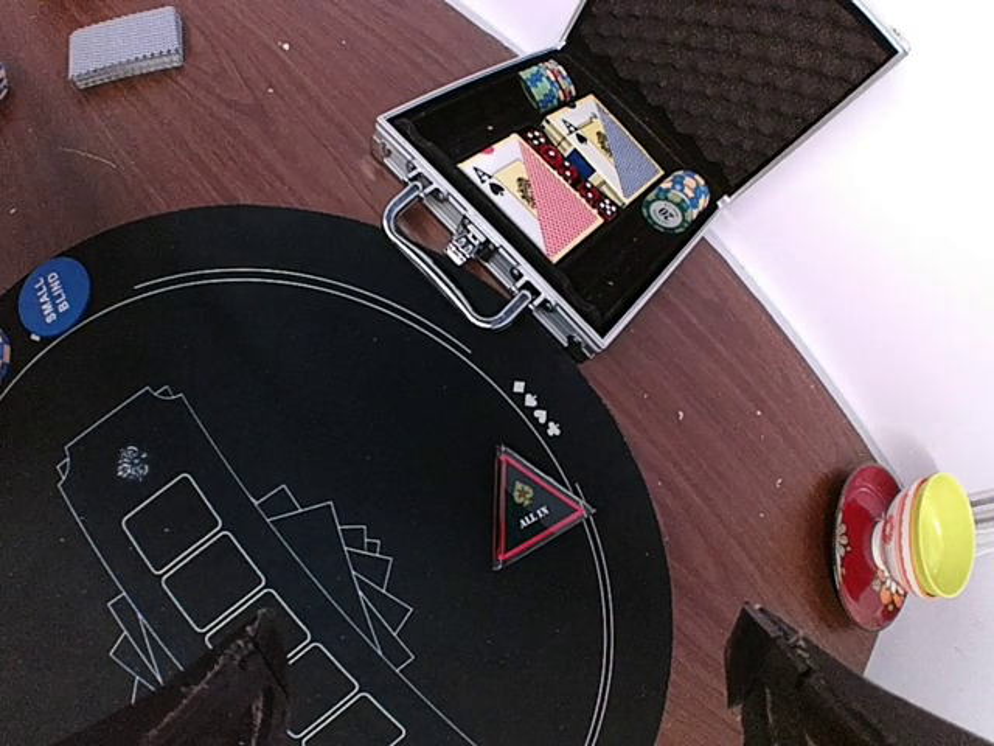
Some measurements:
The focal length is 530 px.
which closer to hand, the blue button near (53, 302) or the triangular all-in marker near (536, 508): The triangular all-in marker
lateral move to align with the silver case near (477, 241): Left 0.7 in
